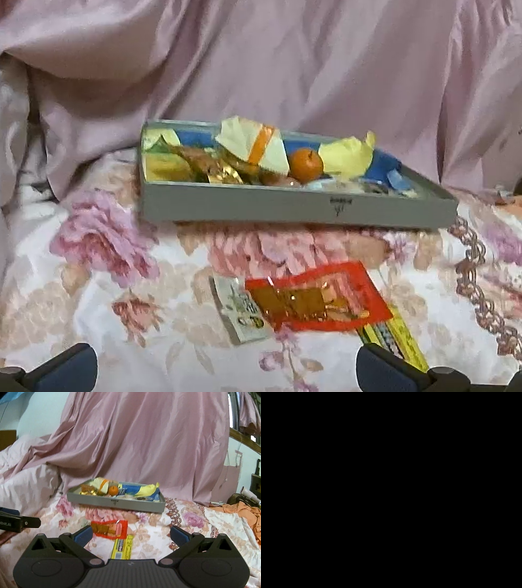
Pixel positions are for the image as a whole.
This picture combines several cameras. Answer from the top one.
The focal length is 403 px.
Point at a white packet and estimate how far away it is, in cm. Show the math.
Pixel: (241, 310)
Endpoints: (220, 315), (253, 301)
Apparent span = √((253 − 220)² + (315 − 301)²) = 36 px
Physical span ≈ 3.3 cm
Depth = focal length × physical span ÷ apparent span = 403 × 3.3 ÷ 36 = 36.9 cm
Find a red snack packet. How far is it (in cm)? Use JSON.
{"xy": [316, 302], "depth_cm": 36.7}
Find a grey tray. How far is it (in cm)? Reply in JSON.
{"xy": [292, 205], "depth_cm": 35.4}
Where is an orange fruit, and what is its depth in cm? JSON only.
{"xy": [305, 164], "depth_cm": 38.8}
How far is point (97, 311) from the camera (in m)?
0.326
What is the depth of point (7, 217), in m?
0.381
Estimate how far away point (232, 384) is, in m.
0.291
